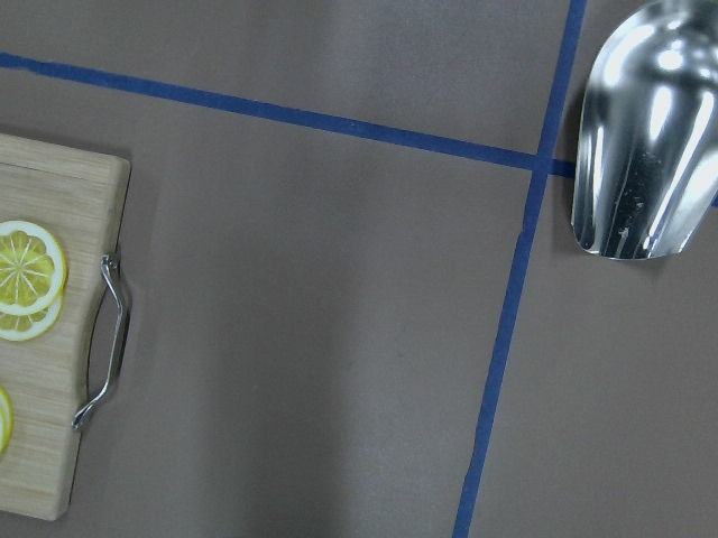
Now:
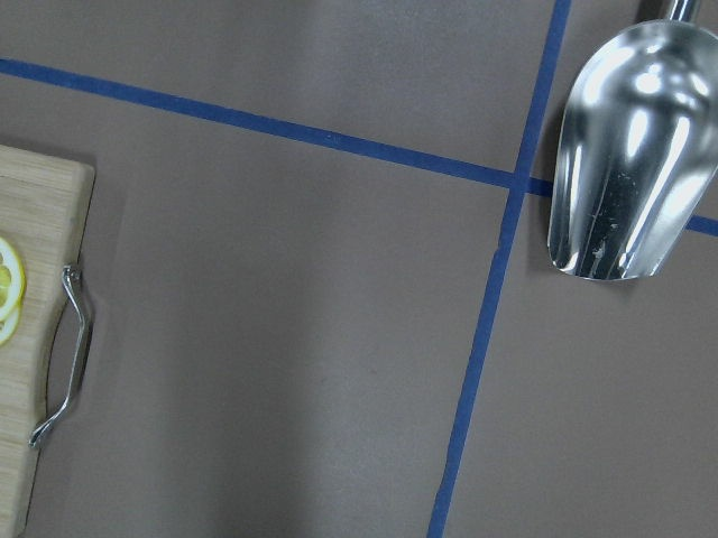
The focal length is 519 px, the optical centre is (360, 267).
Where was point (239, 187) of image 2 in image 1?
[267, 177]
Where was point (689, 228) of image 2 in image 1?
[715, 205]
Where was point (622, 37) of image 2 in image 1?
[641, 14]
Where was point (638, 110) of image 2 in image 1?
[661, 87]
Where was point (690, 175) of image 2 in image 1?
[716, 150]
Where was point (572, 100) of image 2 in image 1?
[593, 80]
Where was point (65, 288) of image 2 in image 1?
[104, 276]
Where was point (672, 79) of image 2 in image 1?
[695, 54]
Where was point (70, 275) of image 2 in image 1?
[108, 264]
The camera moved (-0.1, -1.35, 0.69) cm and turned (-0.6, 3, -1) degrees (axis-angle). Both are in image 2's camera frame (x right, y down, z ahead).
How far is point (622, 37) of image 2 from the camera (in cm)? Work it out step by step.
Match in image 1: (641, 14)
Lens distortion: small
With the camera's turn undone = (641, 14) rotated by (0.6, -3, 1) degrees = (612, 19)
Shift in y = 19 - 37 = -18 px
Pixels from centre = 19 - 267 = -248 px
Depth = (focal length * move down - pixels from centre * move ahead) / shift = (519 * (-1.35) - (-248) * 0.69) / (-18) = (-700.65 - (-171.12)) / (-18) = -529.53 / (-18) = 29.4 cm
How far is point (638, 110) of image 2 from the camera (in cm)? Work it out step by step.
Match in image 1: (661, 87)
Lens distortion: small
With the camera's turn undone = (661, 87) rotated by (0.6, -3, 1) degrees = (630, 91)
Shift in y = 91 - 110 = -19 px
Pixels from centre = 91 - 267 = -176 px
Depth = (focal length * move down - pixels from centre * move ahead) / shift = (519 * (-1.35) - (-176) * 0.69) / (-19) = (-700.65 - (-121.44)) / (-19) = -579.21 / (-19) = 30.5 cm
